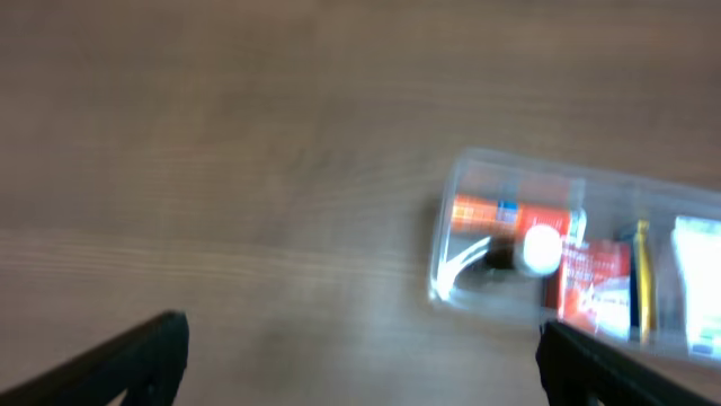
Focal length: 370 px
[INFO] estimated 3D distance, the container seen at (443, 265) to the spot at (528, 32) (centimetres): 35.0
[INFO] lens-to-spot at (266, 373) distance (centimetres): 34.9
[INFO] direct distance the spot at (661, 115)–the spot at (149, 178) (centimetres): 62.8
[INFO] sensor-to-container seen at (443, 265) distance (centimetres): 38.8
